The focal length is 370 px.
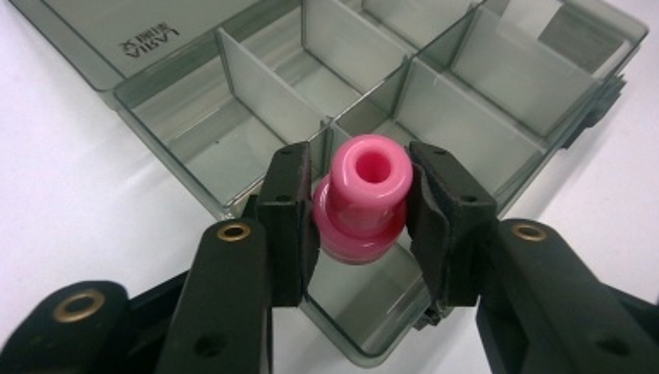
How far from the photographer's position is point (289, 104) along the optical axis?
145 mm

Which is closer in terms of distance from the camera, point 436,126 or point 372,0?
point 436,126

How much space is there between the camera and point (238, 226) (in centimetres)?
7.3

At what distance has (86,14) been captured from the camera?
0.651 ft

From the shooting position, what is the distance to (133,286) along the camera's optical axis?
145mm

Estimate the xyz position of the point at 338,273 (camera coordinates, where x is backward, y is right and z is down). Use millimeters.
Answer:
(-153, 4, 35)

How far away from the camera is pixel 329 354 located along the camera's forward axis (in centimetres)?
13.8

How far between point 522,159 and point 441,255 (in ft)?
0.282

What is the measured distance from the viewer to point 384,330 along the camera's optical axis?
0.142 m

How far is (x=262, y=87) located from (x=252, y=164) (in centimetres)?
3.6

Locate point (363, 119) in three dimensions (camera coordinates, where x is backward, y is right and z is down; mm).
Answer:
(-158, 15, -28)

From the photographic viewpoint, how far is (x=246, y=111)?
182 mm

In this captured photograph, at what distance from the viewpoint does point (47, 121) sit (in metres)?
0.174

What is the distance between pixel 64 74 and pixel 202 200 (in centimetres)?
12.6

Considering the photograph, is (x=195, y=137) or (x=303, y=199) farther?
(x=195, y=137)

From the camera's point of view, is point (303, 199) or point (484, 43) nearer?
point (303, 199)

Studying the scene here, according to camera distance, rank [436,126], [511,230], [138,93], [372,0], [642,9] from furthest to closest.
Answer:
[642,9] > [372,0] > [436,126] > [138,93] > [511,230]

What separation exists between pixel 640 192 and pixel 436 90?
119 mm

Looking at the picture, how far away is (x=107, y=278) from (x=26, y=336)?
0.107 m

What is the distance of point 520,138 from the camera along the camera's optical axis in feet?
0.451

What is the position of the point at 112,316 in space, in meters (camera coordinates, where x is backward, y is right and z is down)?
(-0.054, -0.031, 0.019)

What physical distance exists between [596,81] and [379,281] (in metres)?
0.121

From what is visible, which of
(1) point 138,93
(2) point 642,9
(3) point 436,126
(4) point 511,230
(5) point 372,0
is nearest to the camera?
(4) point 511,230
